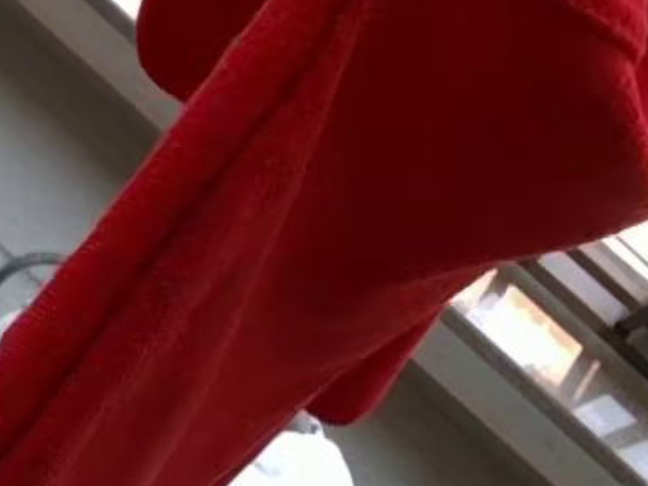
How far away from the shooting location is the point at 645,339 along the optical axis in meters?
1.193

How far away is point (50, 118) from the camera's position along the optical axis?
1465 millimetres

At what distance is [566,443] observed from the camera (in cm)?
126.8

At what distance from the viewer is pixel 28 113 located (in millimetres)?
1462

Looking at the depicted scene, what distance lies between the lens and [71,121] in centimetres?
147.2
